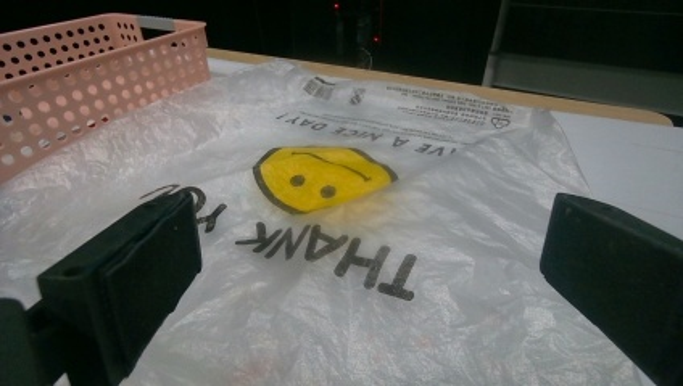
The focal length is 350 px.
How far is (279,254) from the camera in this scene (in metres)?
0.225

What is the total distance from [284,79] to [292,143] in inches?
5.45

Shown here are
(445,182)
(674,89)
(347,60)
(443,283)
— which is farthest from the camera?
(347,60)

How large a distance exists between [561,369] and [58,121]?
42.3 centimetres

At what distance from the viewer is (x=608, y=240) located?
7.1 centimetres

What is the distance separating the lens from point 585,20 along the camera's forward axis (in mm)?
1319

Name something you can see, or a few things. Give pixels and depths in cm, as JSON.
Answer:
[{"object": "bag", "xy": [322, 242], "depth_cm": 23.2}]

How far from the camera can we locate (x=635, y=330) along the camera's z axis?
66mm

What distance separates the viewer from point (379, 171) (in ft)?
0.950

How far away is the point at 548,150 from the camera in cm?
29.4

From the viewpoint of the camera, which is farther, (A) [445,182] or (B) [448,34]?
(B) [448,34]

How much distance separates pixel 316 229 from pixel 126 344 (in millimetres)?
182

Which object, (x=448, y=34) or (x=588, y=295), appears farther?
(x=448, y=34)

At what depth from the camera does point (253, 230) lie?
0.245 m

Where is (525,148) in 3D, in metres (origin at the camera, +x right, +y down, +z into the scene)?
(0.156, -0.038, 0.294)

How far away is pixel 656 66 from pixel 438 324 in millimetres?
1681

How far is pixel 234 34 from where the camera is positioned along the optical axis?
4.734 feet

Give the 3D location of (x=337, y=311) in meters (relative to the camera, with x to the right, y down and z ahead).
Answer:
(-0.002, 0.062, 0.184)
